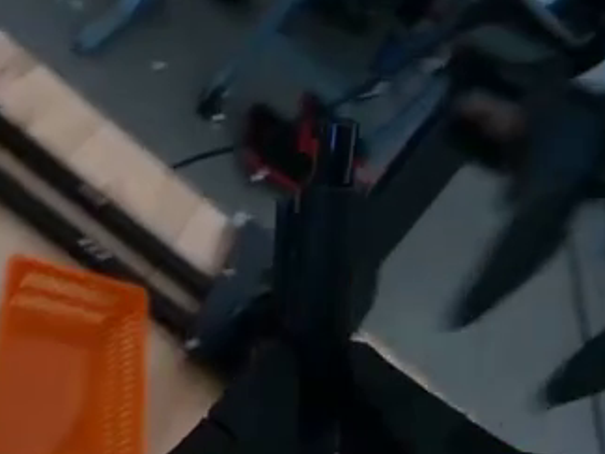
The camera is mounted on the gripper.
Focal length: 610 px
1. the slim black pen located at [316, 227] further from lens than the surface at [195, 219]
No
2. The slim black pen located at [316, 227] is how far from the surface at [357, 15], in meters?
About 3.212 m
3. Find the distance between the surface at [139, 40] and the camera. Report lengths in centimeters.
About 232.5 cm
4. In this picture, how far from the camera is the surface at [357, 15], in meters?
About 3.121 m
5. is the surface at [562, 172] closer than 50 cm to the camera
Yes
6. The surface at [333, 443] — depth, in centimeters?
About 9.8 cm
